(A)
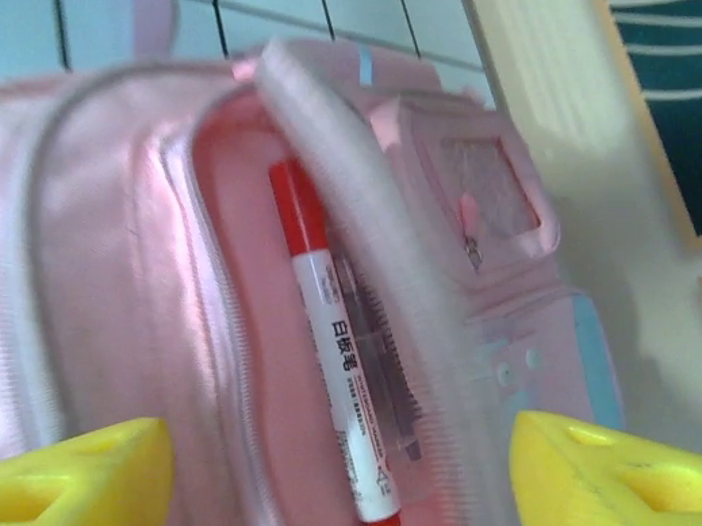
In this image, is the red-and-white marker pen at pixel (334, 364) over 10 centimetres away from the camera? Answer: yep
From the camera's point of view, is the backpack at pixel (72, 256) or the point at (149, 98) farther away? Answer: the point at (149, 98)
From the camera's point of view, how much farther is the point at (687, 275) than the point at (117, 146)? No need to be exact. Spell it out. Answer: twenty-nine centimetres
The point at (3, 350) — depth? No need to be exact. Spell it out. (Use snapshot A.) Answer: thirteen centimetres
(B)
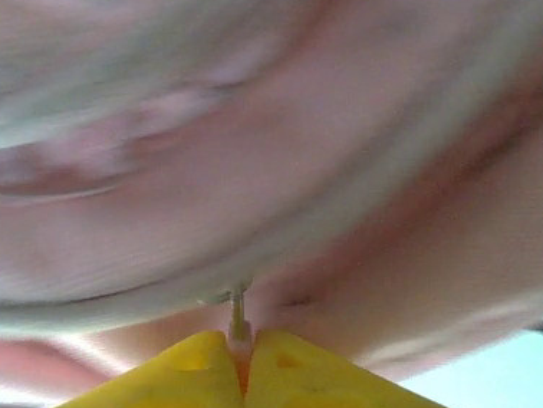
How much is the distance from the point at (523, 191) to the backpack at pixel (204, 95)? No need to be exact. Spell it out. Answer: six centimetres
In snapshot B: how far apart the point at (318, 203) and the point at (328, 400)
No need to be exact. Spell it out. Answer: four centimetres
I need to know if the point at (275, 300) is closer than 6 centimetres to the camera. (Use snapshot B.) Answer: nope
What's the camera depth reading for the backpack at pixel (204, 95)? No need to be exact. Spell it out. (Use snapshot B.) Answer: eleven centimetres
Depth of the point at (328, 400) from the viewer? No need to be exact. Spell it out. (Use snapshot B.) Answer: seven centimetres
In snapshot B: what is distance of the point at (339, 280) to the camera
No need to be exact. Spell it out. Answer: eleven centimetres
